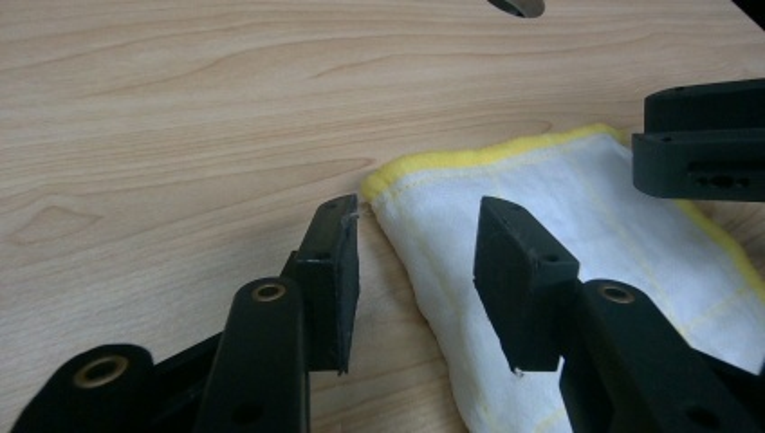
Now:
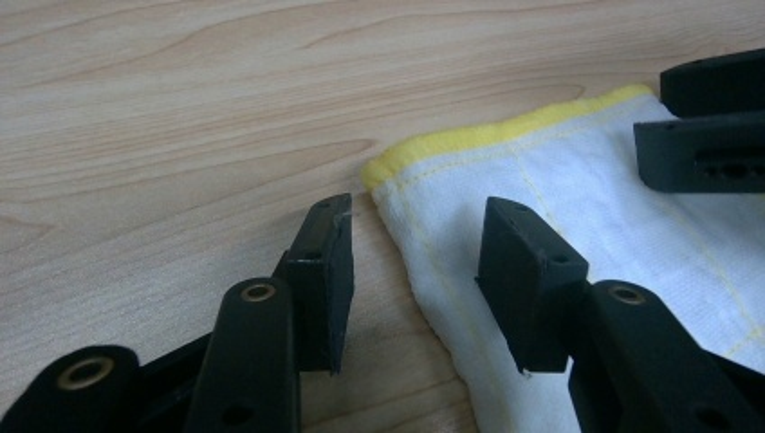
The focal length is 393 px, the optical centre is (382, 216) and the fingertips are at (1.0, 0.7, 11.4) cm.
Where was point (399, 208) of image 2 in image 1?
[395, 213]
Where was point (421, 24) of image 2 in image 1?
[415, 62]
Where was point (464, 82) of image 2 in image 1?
[451, 113]
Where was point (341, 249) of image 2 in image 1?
[349, 250]
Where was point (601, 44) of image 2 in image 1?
[567, 87]
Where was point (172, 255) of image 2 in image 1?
[201, 246]
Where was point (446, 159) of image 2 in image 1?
[432, 173]
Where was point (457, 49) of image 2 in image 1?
[445, 85]
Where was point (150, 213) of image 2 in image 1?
[183, 210]
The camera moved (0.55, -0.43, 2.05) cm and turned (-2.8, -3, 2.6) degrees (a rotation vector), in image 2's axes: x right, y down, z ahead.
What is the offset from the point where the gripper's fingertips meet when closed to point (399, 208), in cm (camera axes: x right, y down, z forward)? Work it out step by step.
Match in image 1: (395, 213)
Lens distortion: small
Corrected for the turn = (395, 213) rotated by (2.8, 3, -2.6) degrees = (415, 193)
Parallax in x = 415 − 399 = 16 px
Pixels from centre = 415 − 382 = 33 px
Depth = (focal length × move right − pixels from centre × move ahead) / parallax = (393 × 0.55 − 33 × 2.05) / 16 = (216.15 − 67.65) / 16 = 148.5 / 16 = 9.3 cm
Right of the camera = (x − centre x) × depth / focal length = (399 − 382) × 9.3 / 393 = 0.4 cm
Down from the camera = (y − centre y) × depth / focal length = (208 − 216) × 9.3 / 393 = -0.2 cm
From the fingertips = (right, down, depth) − fingertips = (0.4, -0.2, 9.3) − (1.0, 0.7, 11.4) = (-0.6, -0.9, -2.1) cm
Is that point where the fingertips would close? maybe
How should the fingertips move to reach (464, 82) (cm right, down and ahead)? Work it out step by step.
Match in image 1: (451, 113)
Lens distortion: small
Corrected for the turn = (451, 113) rotated by (2.8, 3, -2.6) degrees = (468, 87)
Parallax in y = 87 − 82 = 5 px, too small to triangulate
Depth by eye ≈ 15.2 cm
Right of the camera = (x − centre x) × depth / focal length = (464 − 382) × 15.2 / 393 = 3.2 cm
Down from the camera = (y − centre y) × depth / focal length = (82 − 216) × 15.2 / 393 = -5.2 cm
From the fingertips = (right, down, depth) − fingertips = (3.2, -5.2, 15.2) − (1.0, 0.7, 11.4) = (2.2, -5.9, 3.8) cm
Is that point where the fingertips would close? no
